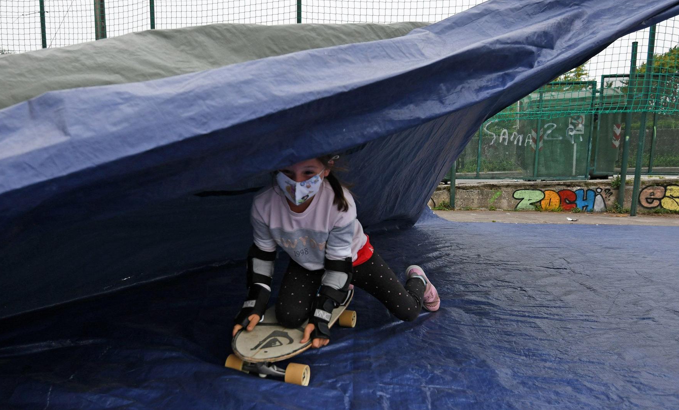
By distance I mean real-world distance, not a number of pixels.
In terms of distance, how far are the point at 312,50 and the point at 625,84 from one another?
193 inches

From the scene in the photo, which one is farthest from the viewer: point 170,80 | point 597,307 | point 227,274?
point 227,274

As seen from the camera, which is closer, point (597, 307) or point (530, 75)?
point (530, 75)

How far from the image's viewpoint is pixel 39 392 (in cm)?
112

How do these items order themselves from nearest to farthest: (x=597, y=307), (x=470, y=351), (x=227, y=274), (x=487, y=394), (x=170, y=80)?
(x=170, y=80)
(x=487, y=394)
(x=470, y=351)
(x=597, y=307)
(x=227, y=274)

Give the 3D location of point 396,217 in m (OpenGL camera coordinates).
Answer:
(0.38, -0.08, -3.01)

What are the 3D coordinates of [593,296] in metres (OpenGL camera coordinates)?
(1.02, -0.37, -1.86)

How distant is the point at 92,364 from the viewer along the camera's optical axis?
1.29 m

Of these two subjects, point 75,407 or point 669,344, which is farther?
point 669,344

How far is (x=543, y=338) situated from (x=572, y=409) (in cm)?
40

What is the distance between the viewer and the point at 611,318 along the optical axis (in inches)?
64.3

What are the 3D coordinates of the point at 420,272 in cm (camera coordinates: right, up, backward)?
(31, -26, -177)

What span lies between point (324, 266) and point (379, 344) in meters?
0.30

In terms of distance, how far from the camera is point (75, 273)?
177 cm

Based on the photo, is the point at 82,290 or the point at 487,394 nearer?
the point at 487,394

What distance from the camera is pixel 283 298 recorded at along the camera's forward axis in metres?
1.47

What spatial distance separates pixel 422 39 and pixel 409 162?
43.2 inches

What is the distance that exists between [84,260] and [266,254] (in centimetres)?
85

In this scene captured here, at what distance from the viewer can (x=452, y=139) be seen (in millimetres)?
2354

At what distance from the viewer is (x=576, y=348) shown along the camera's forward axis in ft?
4.61

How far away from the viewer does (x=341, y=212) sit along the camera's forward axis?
140 centimetres

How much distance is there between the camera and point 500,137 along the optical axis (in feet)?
20.5

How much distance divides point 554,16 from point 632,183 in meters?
5.34
